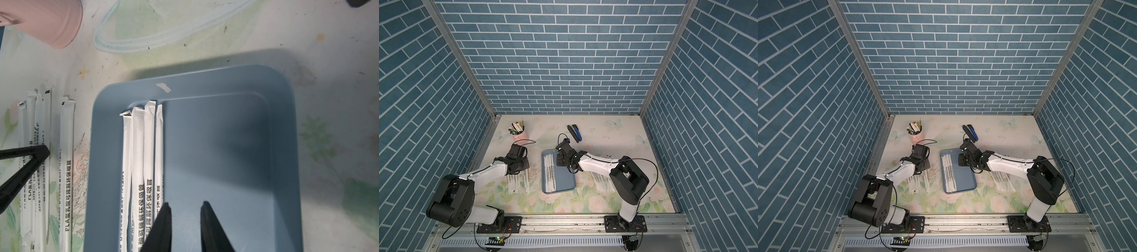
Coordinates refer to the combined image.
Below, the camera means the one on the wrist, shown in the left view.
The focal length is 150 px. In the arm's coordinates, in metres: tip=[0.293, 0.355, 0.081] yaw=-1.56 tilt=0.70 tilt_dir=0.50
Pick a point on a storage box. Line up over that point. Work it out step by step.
Storage box: pixel (232, 144)
Where the gripper would land: (206, 183)
Gap right in the image: about 0.027 m
Gap up in the image: about 0.036 m
Image right, in the arm's axes = (cos(yaw), sin(yaw)) = (cos(-1.56), sin(-1.56)) = (0.011, -1.000)
Image up, in the arm's axes = (-sin(yaw), cos(yaw)) = (1.000, 0.011)
Move = gap right * image right + gap up * image up = 0.027 * (0.011, -1.000) + 0.036 * (1.000, 0.011) = (0.036, -0.027) m
New position = tip + move = (0.293, 0.355) + (0.036, -0.027) = (0.329, 0.328) m
Distance to move = sqrt(0.036^2 + (-0.027)^2) = 0.045 m
Already lined up (within 0.02 m)? 0.045 >= 0.02, so no
